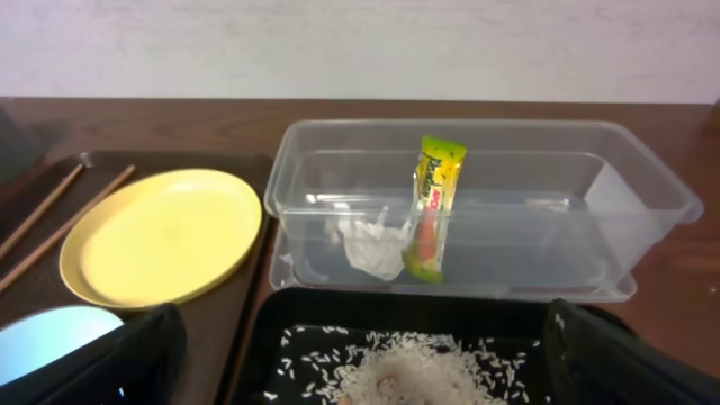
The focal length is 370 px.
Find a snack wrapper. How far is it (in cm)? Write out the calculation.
Position in the image: (439, 169)
Edge pixels: (418, 276), (444, 140)
Apparent span = √((444 - 418)² + (276 - 140)²) = 138 px
Physical span ≈ 13.0 cm
Depth = focal length · physical span / apparent span = 370 · 13.0 / 138 = 34.9 cm
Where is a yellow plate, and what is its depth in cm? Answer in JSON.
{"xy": [161, 241], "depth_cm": 36.9}
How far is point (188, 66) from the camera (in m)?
0.590
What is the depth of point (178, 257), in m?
0.353
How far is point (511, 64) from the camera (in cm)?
56.3
